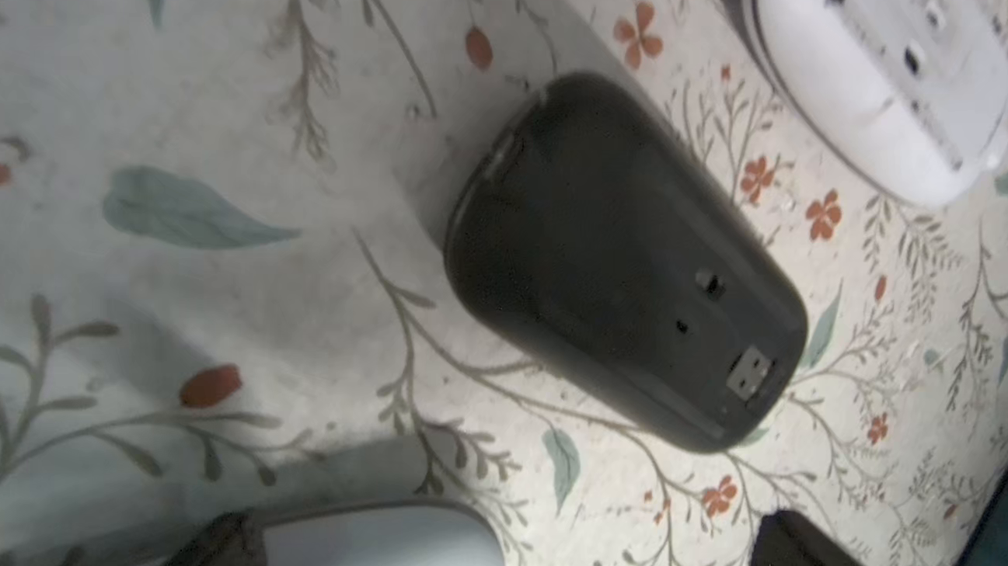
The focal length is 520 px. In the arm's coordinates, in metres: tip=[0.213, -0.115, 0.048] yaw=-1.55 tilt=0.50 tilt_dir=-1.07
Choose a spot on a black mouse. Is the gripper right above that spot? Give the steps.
Black mouse: pixel (608, 260)
Going straight down, the gripper lands at: (435, 426)
Gap right in the picture ≈ 0.028 m
Gap up in the picture ≈ 0.042 m
Picture right, in the arm's axes = (cos(yaw), sin(yaw)) = (cos(-1.55), sin(-1.55)) = (0.021, -1.000)
Picture up, in the arm's axes = (-sin(yaw), cos(yaw)) = (1.000, 0.021)
Move = gap right · picture right + gap up · picture up = 0.028 · (0.021, -1.000) + 0.042 · (1.000, 0.021) = (0.043, -0.027) m
New position = tip + move = (0.213, -0.115) + (0.043, -0.027) = (0.256, -0.142) m
Distance to move = √(0.043² + (-0.027)²) = 0.051 m
Lined up (within 0.02 m)? 0.051 ≥ 0.02, so no
